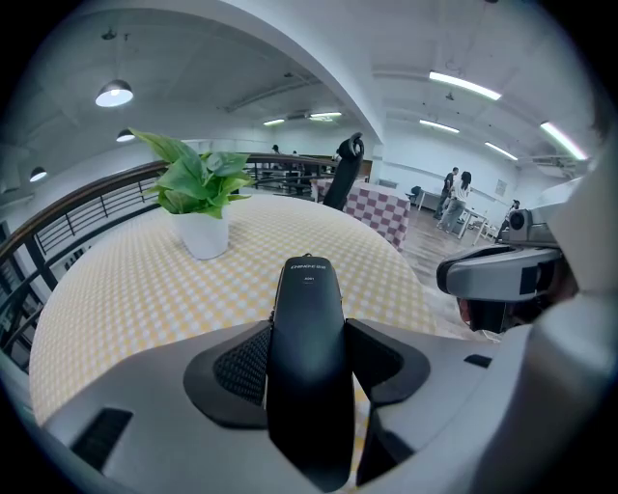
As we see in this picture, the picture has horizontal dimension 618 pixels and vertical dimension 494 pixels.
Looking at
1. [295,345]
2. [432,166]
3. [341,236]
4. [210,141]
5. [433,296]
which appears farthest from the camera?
[210,141]

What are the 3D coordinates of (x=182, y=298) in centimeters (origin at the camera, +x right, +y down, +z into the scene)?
(-17.6, 7.2, 16.4)

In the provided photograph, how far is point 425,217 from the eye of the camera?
384.8 cm

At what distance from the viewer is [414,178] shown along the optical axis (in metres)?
4.358

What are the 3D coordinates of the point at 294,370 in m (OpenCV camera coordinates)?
(-0.007, 0.071, 0.069)

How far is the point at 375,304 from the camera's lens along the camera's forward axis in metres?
0.190

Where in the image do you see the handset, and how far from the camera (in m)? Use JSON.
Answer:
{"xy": [309, 356], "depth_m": 0.074}

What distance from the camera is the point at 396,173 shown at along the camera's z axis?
4604mm

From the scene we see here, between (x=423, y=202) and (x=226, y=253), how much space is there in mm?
6345

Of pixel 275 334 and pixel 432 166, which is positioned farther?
pixel 432 166

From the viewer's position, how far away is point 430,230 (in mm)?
2966

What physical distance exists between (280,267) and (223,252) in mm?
122

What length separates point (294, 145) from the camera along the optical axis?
18.642ft

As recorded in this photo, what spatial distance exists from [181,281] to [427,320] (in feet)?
1.255

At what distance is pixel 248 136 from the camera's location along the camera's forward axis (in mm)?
5183

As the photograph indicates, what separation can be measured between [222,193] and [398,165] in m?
6.271

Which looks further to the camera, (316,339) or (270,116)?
(270,116)

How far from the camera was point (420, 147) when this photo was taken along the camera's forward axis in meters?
3.744
